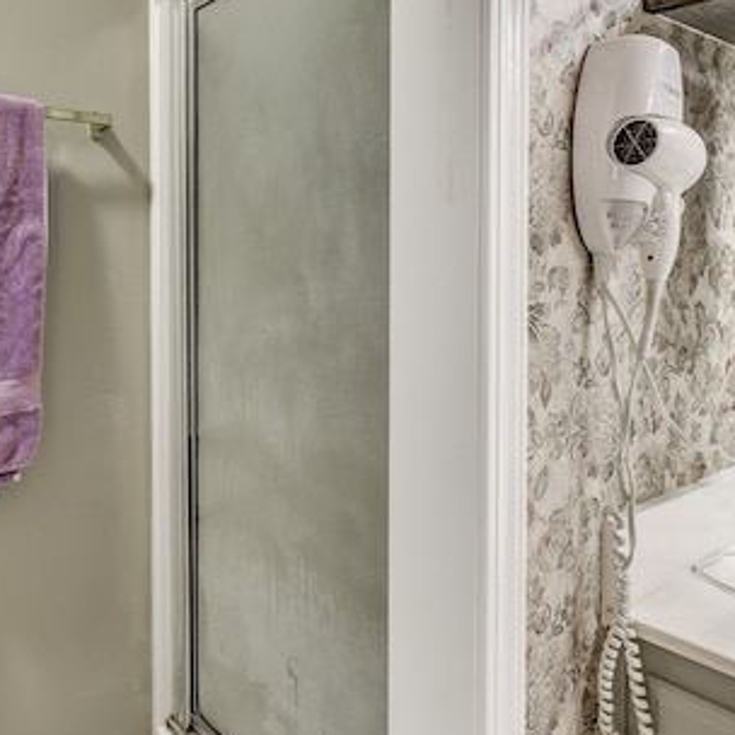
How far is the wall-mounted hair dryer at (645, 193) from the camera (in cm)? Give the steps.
Edge pixels: (641, 33), (641, 356)
Real size ~ 37.6 cm
Size in the image = 356 - 33 = 323 px
Focal length ~ 750 px
Depth = focal length * real size / size in the image = 750 * 37.6 / 323 = 87.3 cm
